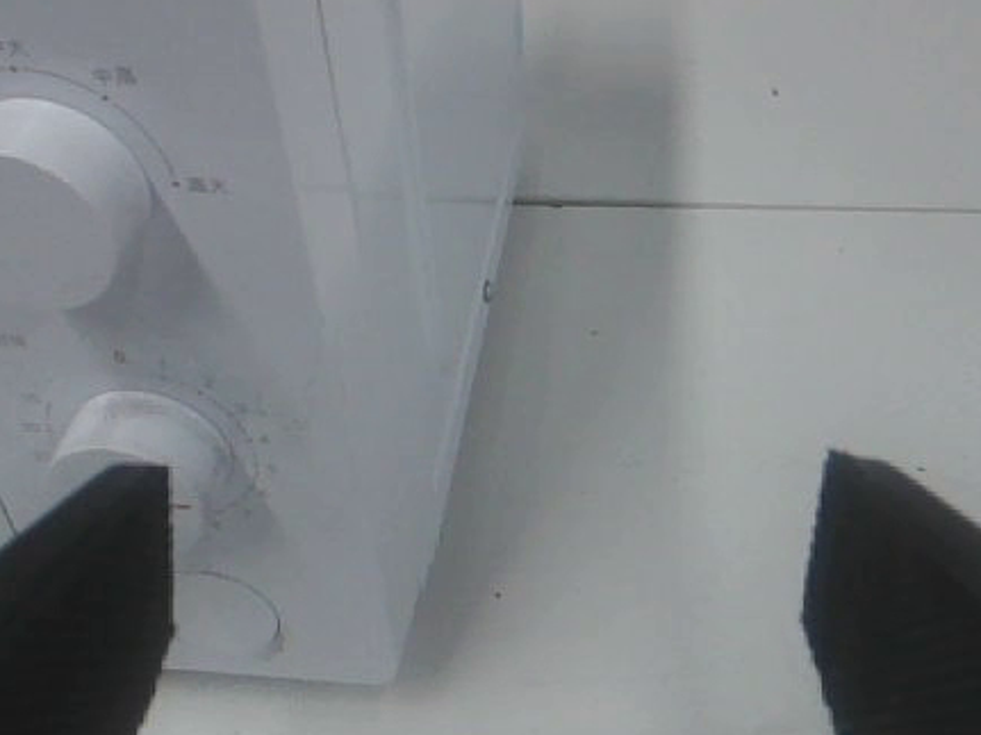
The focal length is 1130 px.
> If the image centre were the origin and the x-axis pointed left, would the round control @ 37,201's x value be negative or positive?
Positive.
> To put the round control at the image centre by turning the camera, should the camera turn left or right?
Left.
> If someone looks at this photo as it is, which side, left or right, should they search for the microwave @ 142,30?
Left.
> Would a gripper entering from the left border of the photo reach the microwave @ 142,30 sooner than one entering from the right border?
Yes.
